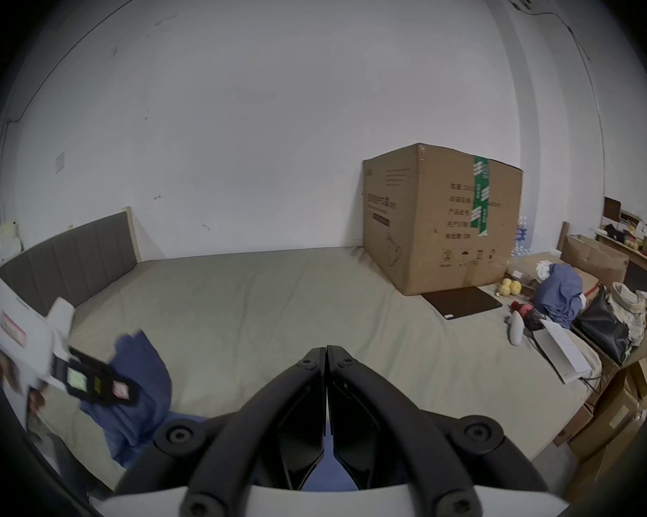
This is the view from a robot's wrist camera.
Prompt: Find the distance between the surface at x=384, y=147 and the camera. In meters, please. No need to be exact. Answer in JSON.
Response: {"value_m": 1.05}

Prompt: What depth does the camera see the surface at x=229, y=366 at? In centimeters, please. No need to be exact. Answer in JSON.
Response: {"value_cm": 40}

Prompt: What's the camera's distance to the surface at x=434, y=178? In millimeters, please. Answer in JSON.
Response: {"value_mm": 541}

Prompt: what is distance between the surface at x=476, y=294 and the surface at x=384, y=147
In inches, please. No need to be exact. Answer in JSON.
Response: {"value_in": 35}

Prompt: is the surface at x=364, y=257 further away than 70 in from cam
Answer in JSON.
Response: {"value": false}

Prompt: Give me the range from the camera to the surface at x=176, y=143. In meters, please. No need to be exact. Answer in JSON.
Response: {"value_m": 0.91}

